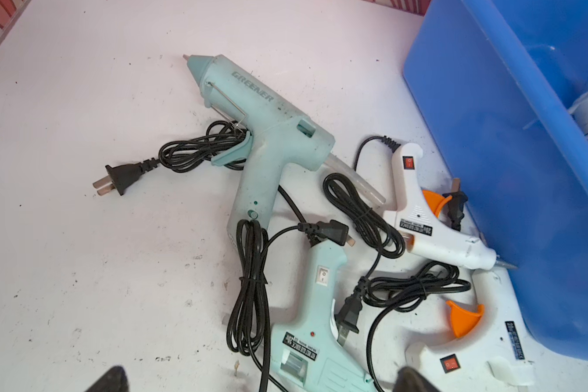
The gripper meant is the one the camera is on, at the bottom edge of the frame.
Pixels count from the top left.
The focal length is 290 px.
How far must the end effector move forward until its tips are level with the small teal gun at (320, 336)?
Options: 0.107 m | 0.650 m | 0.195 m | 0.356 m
0.107 m
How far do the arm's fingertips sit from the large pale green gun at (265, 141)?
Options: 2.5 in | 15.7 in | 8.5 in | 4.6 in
8.5 in
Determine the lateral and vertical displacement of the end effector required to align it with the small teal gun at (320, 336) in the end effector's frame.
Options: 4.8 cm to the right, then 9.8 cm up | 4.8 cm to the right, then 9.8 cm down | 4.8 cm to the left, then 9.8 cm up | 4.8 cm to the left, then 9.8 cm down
4.8 cm to the right, then 9.8 cm down
